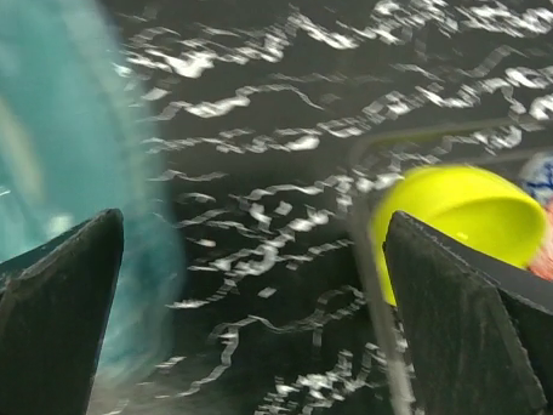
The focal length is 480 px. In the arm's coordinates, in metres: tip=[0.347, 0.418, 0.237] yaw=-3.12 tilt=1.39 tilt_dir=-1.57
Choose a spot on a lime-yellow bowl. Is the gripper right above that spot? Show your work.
Lime-yellow bowl: at (450, 203)
Where the gripper would land: (221, 337)
Gap right in the image ≈ 0.119 m
Gap up in the image ≈ 0.050 m
Image right, in the arm's axes = (cos(yaw), sin(yaw)) = (cos(-3.12), sin(-3.12)) = (-1.000, -0.022)
Image up, in the arm's axes = (-sin(yaw), cos(yaw)) = (0.022, -1.000)
Move = gap right · image right + gap up · image up = 0.119 · (-1.000, -0.022) + 0.050 · (0.022, -1.000) = (-0.118, -0.053) m
Target = tip + move = (0.347, 0.418) + (-0.118, -0.053) = (0.229, 0.365) m
Length of the move = √((-0.118)² + (-0.053)²) = 0.129 m
Lined up (within 0.02 m)? 0.129 ≥ 0.02, so no
